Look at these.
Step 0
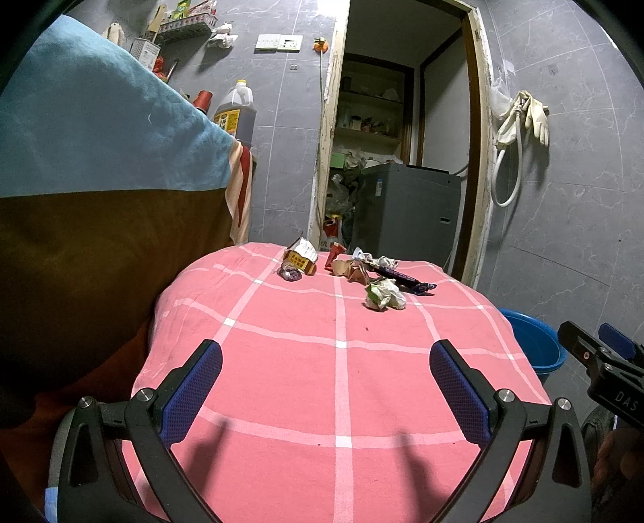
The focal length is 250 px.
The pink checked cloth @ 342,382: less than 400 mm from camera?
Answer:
yes
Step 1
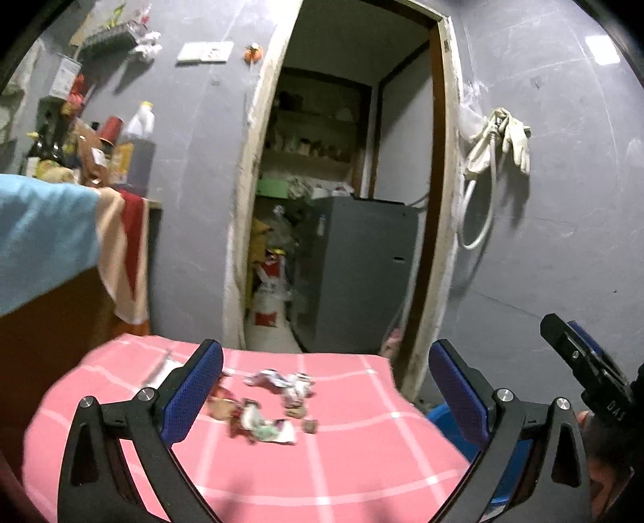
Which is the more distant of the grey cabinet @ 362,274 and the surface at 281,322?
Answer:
The surface at 281,322.
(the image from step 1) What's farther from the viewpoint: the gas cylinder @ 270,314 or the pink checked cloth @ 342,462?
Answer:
That's the gas cylinder.
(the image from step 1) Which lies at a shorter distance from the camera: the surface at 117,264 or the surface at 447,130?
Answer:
That would be the surface at 117,264.
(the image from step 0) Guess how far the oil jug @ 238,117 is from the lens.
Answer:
The oil jug @ 238,117 sits about 565 mm away.
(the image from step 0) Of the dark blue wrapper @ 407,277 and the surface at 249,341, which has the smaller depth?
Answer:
The surface at 249,341 is closer.
